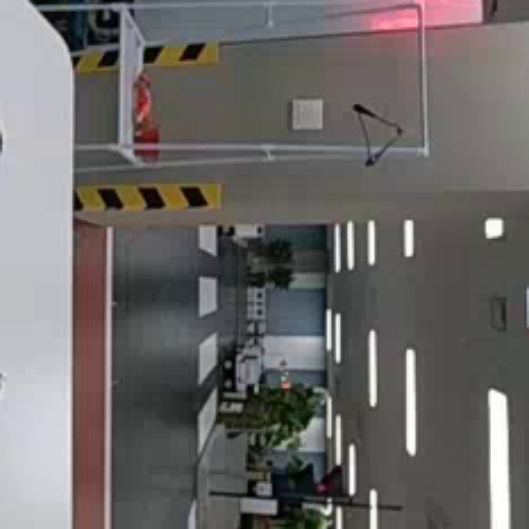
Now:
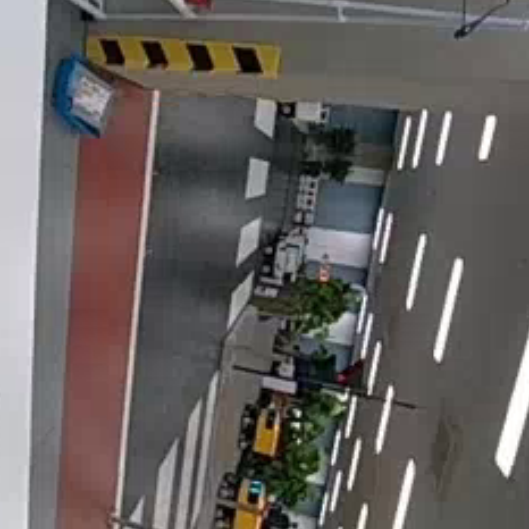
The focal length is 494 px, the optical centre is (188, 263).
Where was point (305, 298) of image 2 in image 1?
[270, 408]
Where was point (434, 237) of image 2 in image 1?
[381, 331]
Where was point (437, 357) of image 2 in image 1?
[410, 451]
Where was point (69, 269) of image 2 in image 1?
hidden
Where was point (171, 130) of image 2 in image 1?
[125, 259]
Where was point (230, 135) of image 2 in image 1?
[179, 258]
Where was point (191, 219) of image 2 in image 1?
[152, 343]
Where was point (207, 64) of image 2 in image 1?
[158, 203]
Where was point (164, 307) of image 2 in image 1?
[134, 438]
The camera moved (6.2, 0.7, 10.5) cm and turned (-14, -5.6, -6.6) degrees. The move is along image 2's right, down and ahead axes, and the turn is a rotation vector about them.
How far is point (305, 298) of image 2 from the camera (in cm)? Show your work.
Same point in image 1: (270, 408)
Lens distortion: small
With the camera's turn undone = (270, 408) rotated by (14, 5.6, 6.6) degrees = (306, 296)
Disparity in y = 296 - 298 = -2 px, too small to triangulate
Estimated depth ~ 900.7 cm
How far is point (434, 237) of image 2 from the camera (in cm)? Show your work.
Same point in image 1: (381, 331)
Lens distortion: small
With the camera's turn undone = (381, 331) rotated by (14, 5.6, 6.6) degrees = (434, 236)
Disparity in y = 236 - 237 = -1 px, too small to triangulate
Estimated depth ~ 716.7 cm
